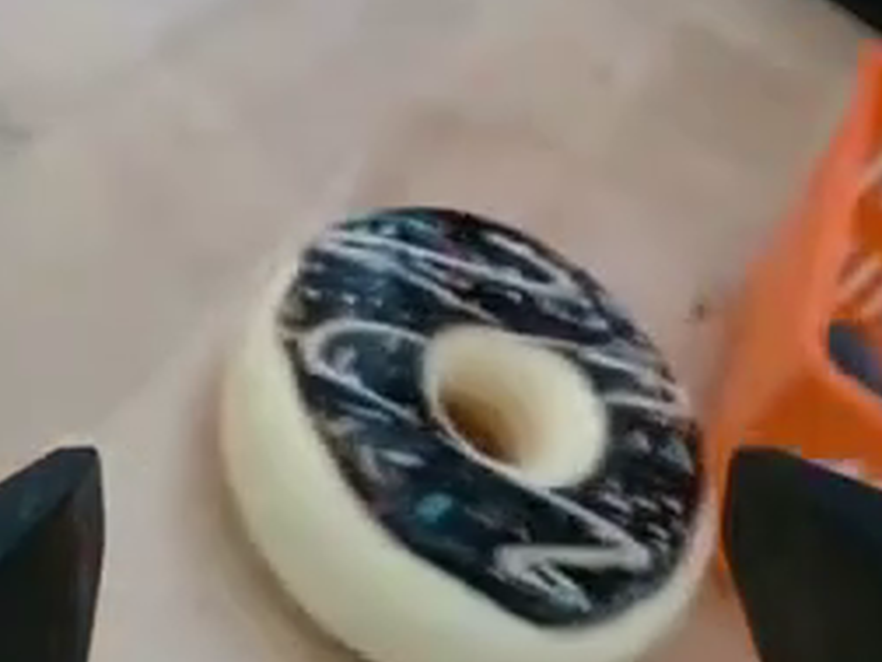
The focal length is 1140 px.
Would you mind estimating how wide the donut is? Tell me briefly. That'd be about 7.6 cm.
